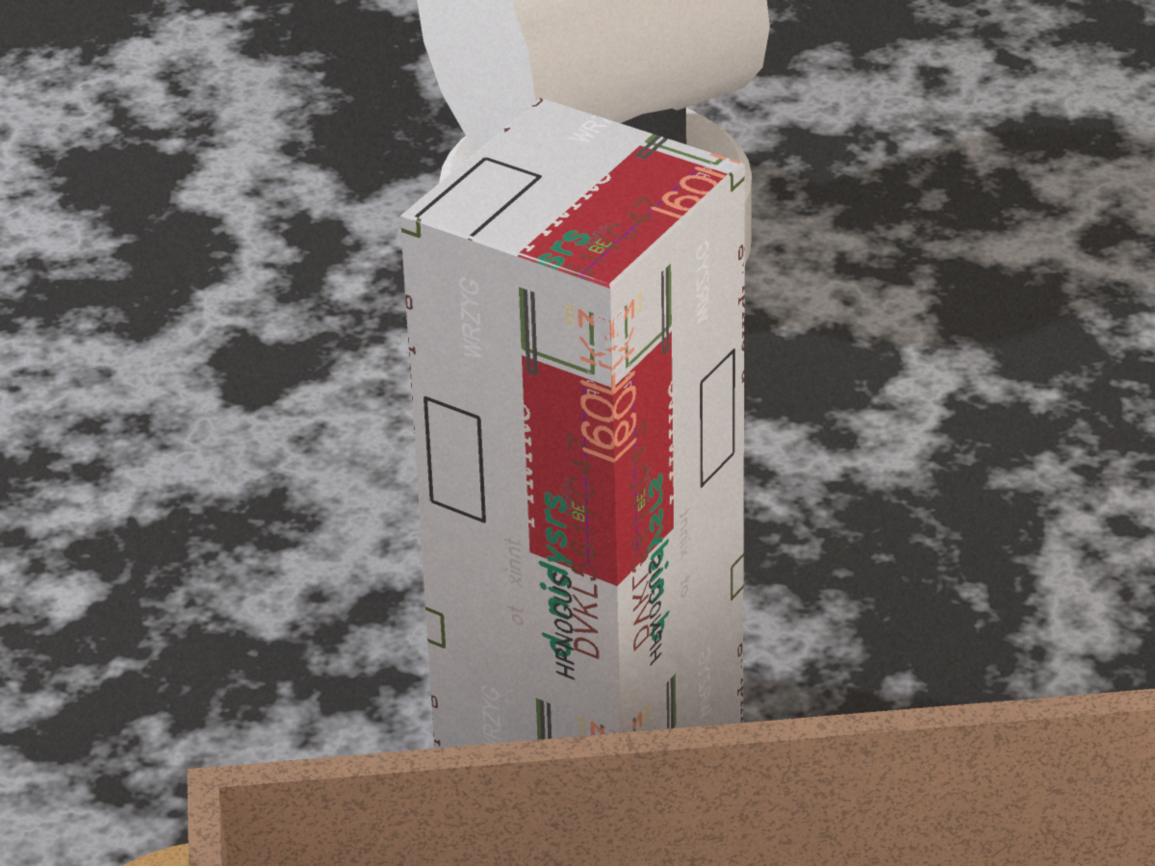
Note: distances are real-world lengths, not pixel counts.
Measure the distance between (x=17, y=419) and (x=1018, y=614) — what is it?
354mm

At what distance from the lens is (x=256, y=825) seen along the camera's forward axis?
96.0 centimetres

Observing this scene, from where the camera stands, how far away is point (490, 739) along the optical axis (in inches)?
43.47

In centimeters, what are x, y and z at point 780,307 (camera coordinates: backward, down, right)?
(-132.2, -4.5, 7.2)

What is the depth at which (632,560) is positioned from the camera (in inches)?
40.91

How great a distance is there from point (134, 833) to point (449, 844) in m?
0.17

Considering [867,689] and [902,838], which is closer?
[902,838]

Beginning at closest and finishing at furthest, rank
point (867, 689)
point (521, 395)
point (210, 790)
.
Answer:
point (210, 790) → point (521, 395) → point (867, 689)

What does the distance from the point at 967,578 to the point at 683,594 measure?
6.11 inches

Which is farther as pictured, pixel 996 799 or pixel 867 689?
pixel 867 689

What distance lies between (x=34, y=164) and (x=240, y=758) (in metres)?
0.35

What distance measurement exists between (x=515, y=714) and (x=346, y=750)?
0.07m

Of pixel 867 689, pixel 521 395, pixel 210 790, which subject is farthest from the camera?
pixel 867 689

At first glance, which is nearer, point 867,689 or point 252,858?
point 252,858

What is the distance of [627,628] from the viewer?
1.05 metres

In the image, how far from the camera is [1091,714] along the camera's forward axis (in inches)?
38.01

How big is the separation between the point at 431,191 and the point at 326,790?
170 millimetres

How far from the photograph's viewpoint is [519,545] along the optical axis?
3.443 ft

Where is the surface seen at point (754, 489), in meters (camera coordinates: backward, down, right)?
(-1.239, 0.019, 0.059)

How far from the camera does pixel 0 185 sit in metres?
1.40

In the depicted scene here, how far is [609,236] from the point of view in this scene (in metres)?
0.99

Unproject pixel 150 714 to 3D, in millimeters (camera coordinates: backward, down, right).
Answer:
(-1155, 88, -133)

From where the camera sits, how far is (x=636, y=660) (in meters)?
1.06
